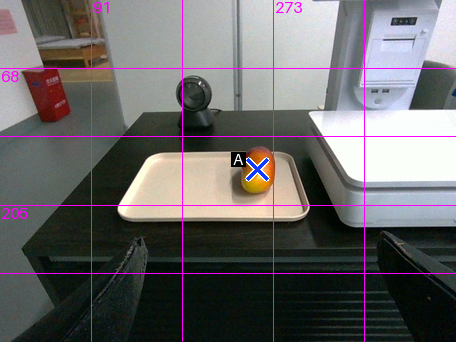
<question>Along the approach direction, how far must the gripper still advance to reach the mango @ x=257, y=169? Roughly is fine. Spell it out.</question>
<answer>Three hundred thirty-eight millimetres</answer>
